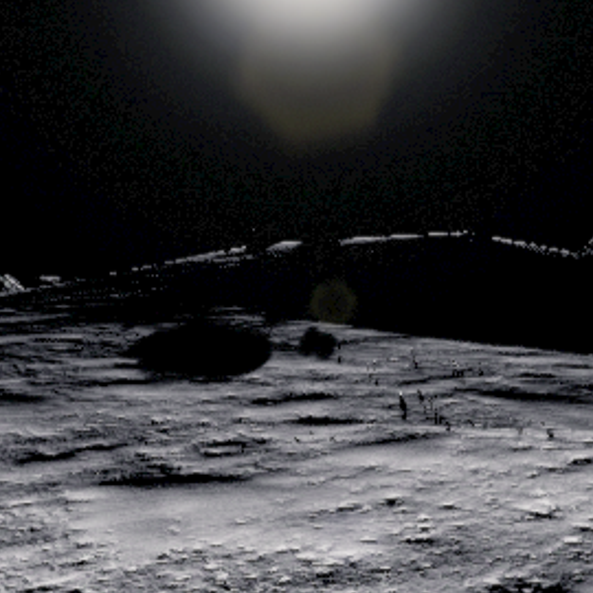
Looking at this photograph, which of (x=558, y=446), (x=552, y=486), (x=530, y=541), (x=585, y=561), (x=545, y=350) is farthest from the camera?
(x=545, y=350)

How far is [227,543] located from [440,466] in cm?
165

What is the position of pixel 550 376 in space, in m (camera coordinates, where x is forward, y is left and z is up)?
(8.06, -3.01, -0.99)

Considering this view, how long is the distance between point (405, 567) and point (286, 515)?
3.33ft

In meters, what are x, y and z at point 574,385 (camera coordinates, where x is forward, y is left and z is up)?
(7.59, -3.12, -1.03)

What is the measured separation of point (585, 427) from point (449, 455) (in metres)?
2.07

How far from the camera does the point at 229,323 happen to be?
12.9 meters

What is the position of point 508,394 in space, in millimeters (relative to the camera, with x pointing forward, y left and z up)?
(7201, -2250, -1071)

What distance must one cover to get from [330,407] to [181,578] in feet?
13.2

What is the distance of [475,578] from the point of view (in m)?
2.55

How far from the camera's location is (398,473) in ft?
13.9

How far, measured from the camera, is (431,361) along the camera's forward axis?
30.4 ft

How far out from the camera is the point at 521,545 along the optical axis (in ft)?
9.29

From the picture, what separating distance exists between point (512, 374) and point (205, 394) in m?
3.65

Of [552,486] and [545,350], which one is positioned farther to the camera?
[545,350]

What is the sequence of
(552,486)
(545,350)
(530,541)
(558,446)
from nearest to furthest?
(530,541) < (552,486) < (558,446) < (545,350)

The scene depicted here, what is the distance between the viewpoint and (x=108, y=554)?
3255 millimetres

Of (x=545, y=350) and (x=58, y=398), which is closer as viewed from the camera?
(x=58, y=398)

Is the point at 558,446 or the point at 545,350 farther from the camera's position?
the point at 545,350

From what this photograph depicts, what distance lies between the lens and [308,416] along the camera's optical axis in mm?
6481

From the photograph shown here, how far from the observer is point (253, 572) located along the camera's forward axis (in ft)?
9.33

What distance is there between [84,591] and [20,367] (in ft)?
24.7

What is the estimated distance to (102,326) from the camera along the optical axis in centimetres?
1325
